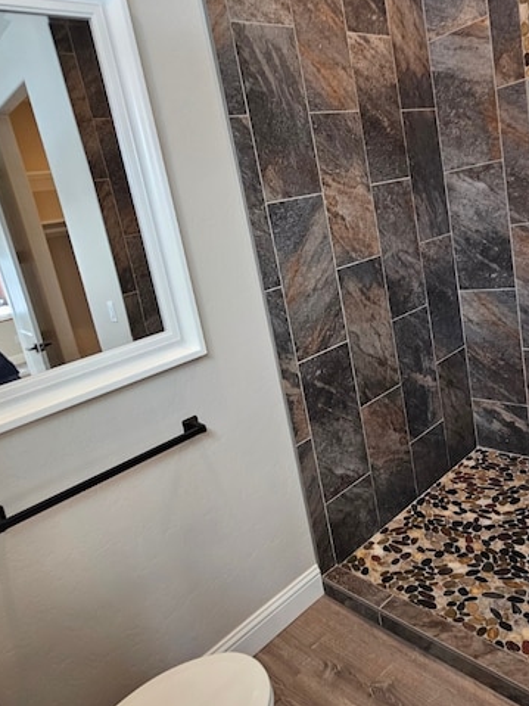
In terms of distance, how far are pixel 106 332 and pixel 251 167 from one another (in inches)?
28.2

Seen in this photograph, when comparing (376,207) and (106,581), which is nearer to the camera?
(106,581)

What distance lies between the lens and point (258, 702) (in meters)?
1.12

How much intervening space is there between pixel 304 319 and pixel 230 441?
0.51m

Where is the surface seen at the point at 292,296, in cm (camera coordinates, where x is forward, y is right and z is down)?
(181, 10, -20)

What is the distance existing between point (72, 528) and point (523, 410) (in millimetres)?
2086

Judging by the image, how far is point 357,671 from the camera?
167 centimetres

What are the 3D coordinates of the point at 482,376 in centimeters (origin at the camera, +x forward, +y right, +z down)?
(260, 108, 11)

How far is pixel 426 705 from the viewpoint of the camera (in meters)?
1.52

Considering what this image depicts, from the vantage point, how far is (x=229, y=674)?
1.20m

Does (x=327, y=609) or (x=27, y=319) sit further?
(x=327, y=609)

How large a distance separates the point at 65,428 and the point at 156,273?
0.50m

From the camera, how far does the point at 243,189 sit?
1.65 m

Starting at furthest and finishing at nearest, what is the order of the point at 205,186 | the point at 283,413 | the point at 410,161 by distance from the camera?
the point at 410,161 → the point at 283,413 → the point at 205,186

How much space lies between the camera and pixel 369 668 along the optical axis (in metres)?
1.68

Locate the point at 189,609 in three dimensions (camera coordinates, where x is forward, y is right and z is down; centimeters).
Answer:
(162, -24, 80)

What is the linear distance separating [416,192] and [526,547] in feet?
4.92

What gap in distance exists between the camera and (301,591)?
193cm

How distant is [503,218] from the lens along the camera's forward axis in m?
2.31

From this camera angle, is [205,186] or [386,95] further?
[386,95]

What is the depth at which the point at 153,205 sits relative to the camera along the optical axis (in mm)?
1456

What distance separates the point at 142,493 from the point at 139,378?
13.3 inches

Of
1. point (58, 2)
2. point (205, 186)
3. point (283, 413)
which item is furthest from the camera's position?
point (283, 413)
